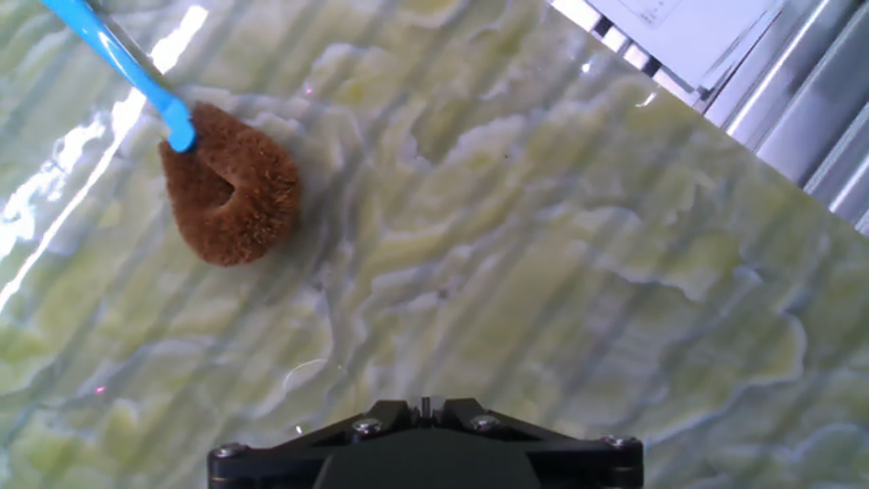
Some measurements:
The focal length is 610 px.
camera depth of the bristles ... 36.4 cm
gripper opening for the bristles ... 8.0 cm
